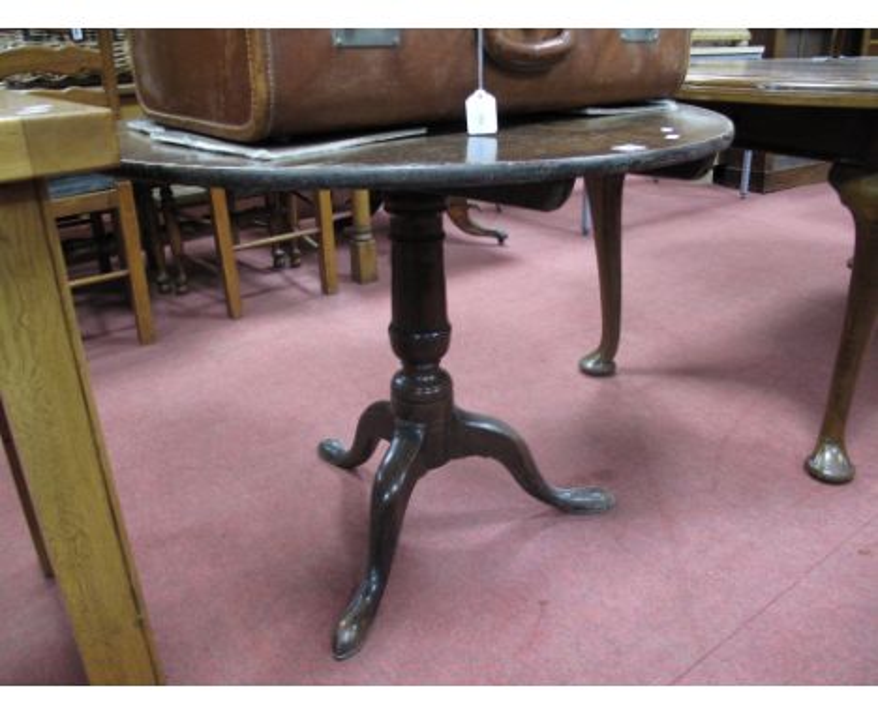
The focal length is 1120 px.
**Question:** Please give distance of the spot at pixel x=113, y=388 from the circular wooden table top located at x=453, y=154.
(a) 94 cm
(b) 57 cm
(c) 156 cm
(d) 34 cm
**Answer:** (c)

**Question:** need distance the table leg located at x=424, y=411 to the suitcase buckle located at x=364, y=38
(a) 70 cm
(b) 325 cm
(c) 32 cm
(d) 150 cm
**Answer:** (a)

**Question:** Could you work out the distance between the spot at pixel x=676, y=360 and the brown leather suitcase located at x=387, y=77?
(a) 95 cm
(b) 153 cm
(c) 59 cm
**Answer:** (b)

